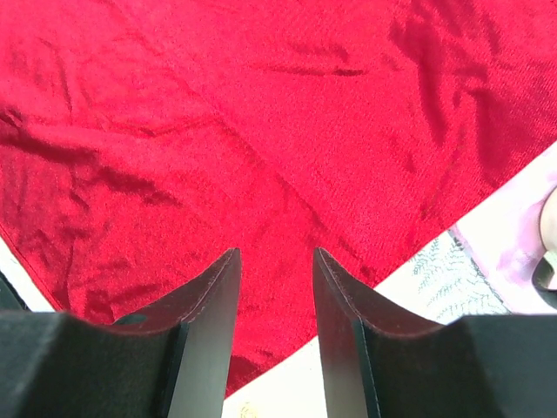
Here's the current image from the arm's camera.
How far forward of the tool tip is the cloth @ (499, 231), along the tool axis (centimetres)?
Approximately 6.9 cm.

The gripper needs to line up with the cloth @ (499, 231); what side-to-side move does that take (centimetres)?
16.4 cm right.

